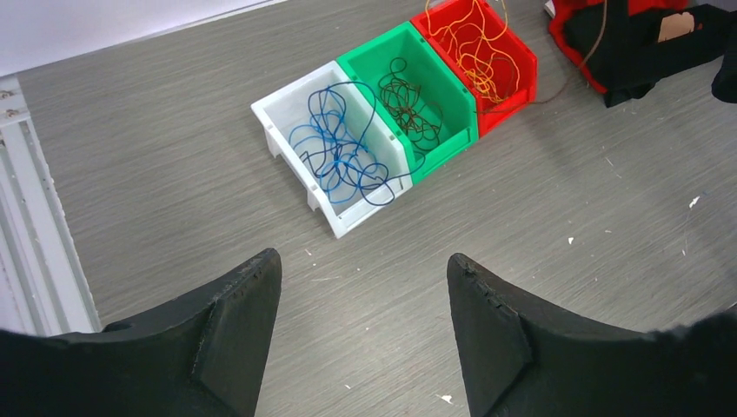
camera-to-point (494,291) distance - 3.8 inches
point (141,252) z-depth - 17.5 inches
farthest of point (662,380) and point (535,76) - point (535,76)
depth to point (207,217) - 18.4 inches
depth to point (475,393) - 4.3 inches
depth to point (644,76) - 21.2 inches
